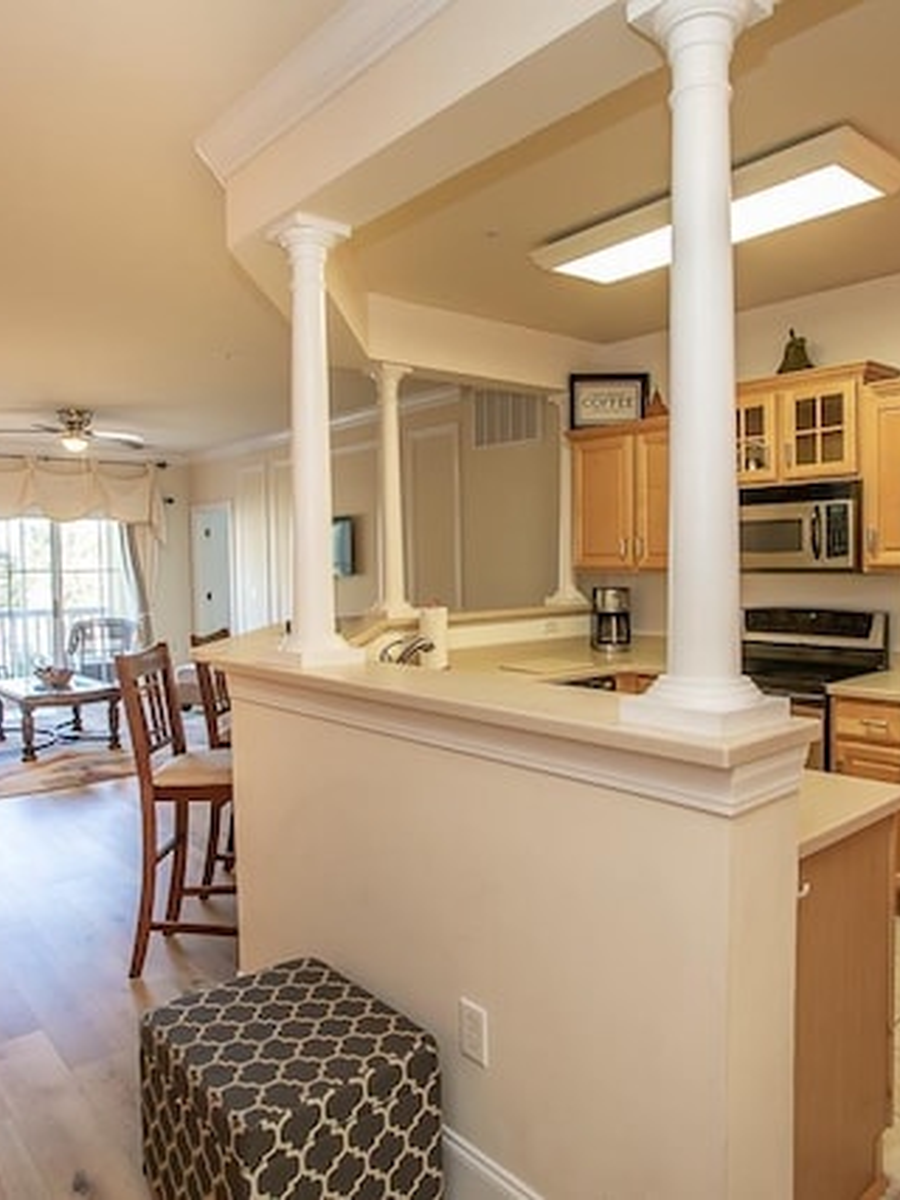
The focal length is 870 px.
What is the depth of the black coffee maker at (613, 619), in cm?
464.1
